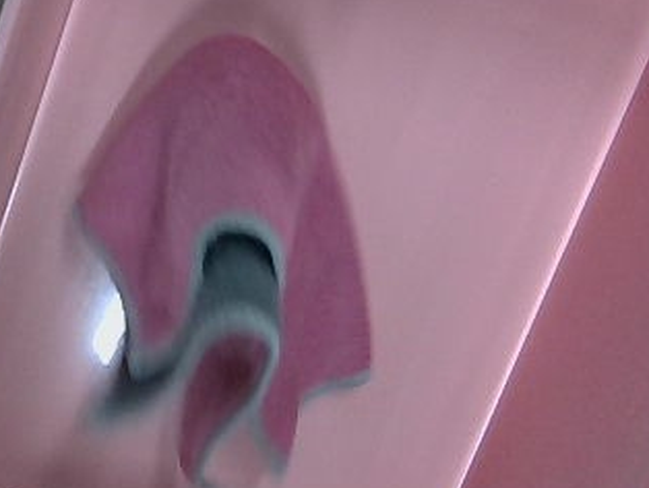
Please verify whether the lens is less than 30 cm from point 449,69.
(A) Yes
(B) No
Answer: (B) No
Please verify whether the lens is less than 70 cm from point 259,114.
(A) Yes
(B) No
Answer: (A) Yes
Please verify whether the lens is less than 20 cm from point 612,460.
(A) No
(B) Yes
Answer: (A) No
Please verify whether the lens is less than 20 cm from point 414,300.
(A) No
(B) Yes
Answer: (A) No
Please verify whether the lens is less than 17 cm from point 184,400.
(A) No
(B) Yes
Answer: (A) No
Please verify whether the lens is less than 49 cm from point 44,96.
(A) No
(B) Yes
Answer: (B) Yes
